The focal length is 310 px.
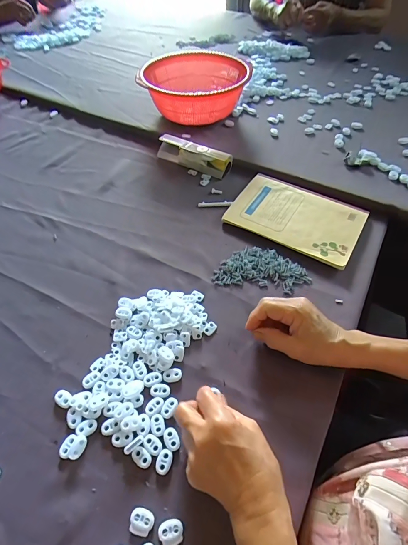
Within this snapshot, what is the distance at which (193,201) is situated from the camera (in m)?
0.57

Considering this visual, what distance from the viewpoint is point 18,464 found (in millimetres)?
325

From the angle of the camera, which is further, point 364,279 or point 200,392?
point 364,279

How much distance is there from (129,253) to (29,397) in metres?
0.24

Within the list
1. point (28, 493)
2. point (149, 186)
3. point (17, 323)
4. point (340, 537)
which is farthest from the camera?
point (149, 186)

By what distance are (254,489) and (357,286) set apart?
1.004 ft

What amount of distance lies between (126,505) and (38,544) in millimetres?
83

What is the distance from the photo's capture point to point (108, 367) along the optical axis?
1.251 ft

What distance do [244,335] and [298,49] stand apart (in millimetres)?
1013

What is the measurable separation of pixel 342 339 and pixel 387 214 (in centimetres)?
30.2

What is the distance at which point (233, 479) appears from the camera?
0.27 metres

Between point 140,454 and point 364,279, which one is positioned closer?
point 140,454

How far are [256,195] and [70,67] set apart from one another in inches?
32.41

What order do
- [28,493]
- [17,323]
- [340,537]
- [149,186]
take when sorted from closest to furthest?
[340,537] < [28,493] < [17,323] < [149,186]

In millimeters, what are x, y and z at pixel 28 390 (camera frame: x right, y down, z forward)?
(-209, 140, 372)

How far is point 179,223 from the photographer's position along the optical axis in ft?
1.80

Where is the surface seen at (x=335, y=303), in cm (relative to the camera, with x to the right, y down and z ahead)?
(18.4, 4.3, 43.9)

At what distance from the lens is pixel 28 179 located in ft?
2.07

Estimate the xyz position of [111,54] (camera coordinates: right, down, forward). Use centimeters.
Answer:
(-30.3, -71.3, 102.6)

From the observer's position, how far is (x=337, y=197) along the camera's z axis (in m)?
0.57

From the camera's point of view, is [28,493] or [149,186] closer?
[28,493]

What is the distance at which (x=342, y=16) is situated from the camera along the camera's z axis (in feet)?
3.45

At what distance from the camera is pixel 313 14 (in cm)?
100.7
